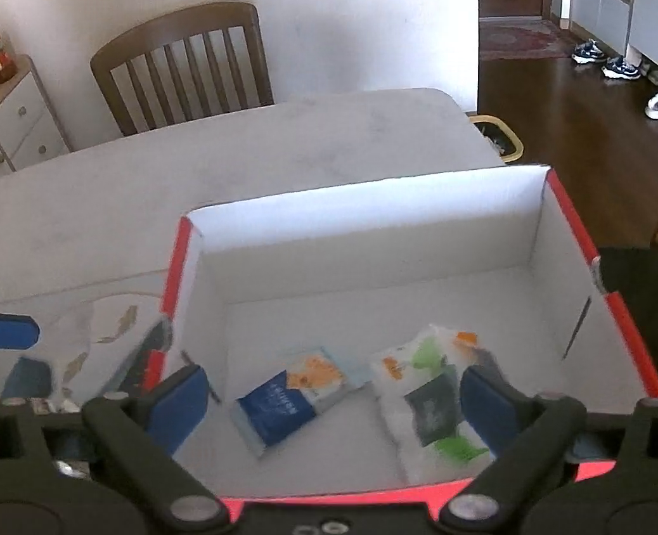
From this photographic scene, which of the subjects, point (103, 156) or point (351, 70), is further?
point (351, 70)

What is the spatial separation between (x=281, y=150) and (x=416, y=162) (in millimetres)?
172

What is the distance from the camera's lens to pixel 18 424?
7.0 centimetres

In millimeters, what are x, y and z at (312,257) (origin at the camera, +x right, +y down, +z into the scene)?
(-13, -9, 385)

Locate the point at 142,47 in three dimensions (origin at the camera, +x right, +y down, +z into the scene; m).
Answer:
(-0.487, -0.570, 1.068)

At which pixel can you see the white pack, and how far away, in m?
(433, 400), 0.298 m

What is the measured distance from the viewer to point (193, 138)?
2.083 feet

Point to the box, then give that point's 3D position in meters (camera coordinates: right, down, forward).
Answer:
(366, 222), at (0.029, -0.034, 0.361)

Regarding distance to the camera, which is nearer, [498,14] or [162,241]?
[162,241]

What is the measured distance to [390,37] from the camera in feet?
4.016

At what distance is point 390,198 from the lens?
0.346 m

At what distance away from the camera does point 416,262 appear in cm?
39.4

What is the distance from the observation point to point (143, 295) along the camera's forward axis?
45.2cm

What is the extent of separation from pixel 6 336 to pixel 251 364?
0.212 meters

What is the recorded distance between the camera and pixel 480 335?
36.5cm

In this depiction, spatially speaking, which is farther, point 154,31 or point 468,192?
point 154,31

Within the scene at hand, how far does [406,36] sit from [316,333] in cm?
112.2

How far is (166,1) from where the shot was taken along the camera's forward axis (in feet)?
3.509

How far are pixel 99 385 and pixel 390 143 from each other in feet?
1.383
